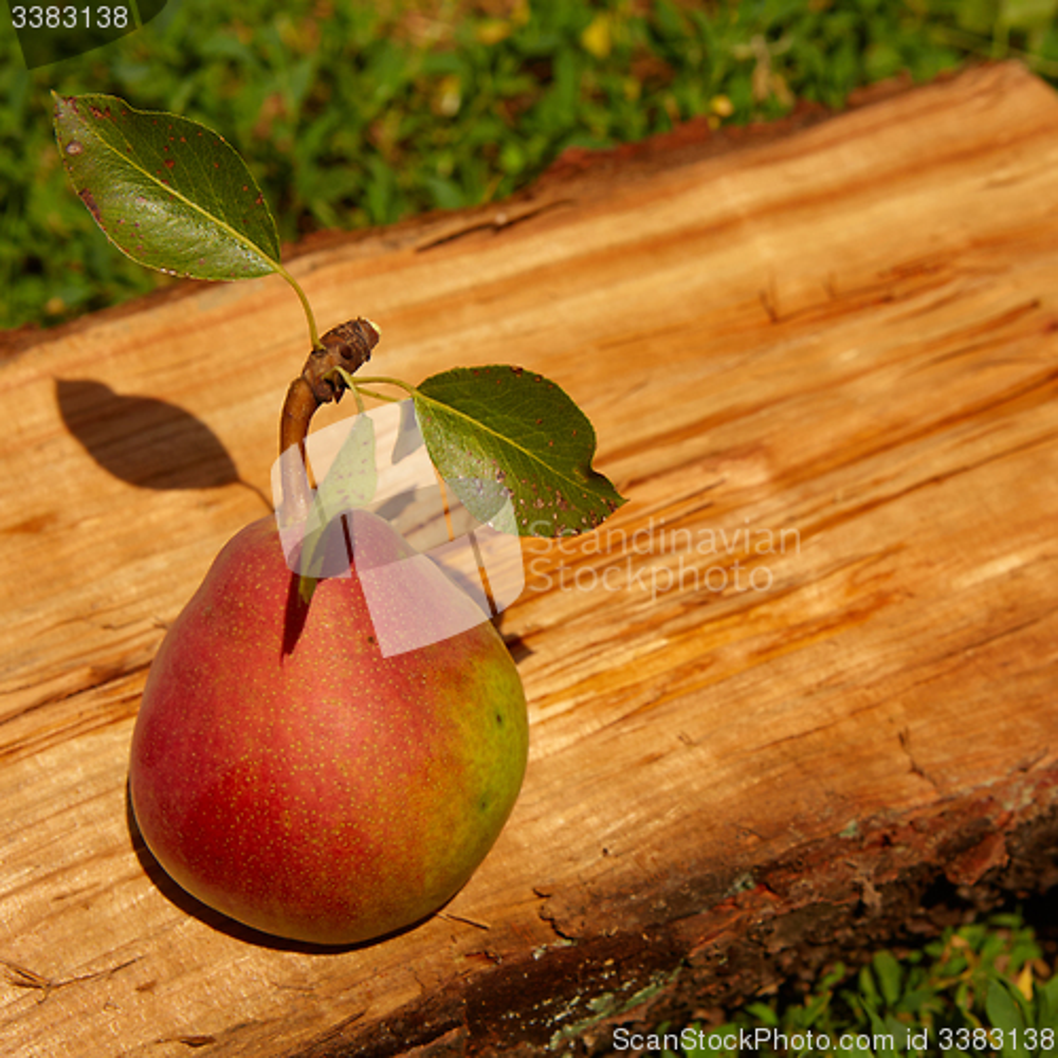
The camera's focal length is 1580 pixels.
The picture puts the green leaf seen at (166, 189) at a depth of 28.9 cm.
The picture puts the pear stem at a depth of 29.2 cm.
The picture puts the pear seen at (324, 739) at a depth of 29.8 cm.
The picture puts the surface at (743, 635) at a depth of 38.4 cm.
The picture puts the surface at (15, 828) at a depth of 34.5 cm.
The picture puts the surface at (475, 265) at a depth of 43.0 cm.
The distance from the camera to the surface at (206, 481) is 39.4 cm.
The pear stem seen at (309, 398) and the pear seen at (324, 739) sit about 6.4 cm from each other.
